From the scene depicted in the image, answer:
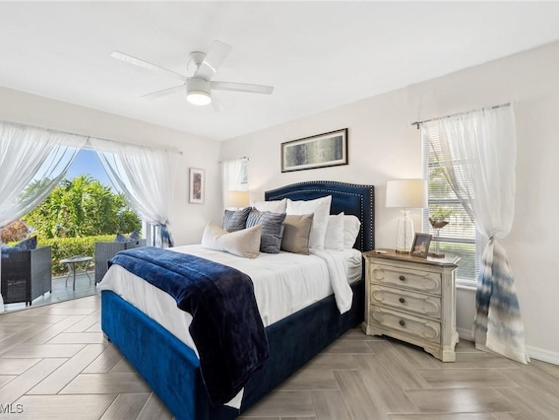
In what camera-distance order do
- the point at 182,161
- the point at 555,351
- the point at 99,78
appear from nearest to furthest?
1. the point at 555,351
2. the point at 99,78
3. the point at 182,161

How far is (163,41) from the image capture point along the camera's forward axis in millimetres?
1985

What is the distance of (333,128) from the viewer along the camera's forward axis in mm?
3399

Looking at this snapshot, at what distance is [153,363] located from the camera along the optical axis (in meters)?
1.57

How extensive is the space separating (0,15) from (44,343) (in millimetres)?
2599

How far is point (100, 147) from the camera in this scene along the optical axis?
3.38m

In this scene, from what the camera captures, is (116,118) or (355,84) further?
(116,118)

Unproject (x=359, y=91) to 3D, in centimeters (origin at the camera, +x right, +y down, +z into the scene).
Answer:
(90, -134, 292)

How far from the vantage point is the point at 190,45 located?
2.04 m

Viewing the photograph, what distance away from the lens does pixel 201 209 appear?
4.60m

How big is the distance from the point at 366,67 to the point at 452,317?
90.9 inches

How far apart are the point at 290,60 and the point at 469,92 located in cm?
171

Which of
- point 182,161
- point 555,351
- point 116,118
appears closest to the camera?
point 555,351

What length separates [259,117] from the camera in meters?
3.75

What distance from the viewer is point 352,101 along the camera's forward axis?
318 centimetres

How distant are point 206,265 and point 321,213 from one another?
4.87ft

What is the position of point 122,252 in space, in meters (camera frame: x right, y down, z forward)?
(-1.43, 0.39, 2.26)

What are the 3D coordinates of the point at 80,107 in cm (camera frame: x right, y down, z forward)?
(-260, -133, 321)

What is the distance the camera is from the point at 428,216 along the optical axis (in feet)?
8.85

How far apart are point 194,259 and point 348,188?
205 cm

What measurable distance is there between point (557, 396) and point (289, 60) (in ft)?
10.2

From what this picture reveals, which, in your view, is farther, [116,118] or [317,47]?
[116,118]

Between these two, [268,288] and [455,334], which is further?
[455,334]
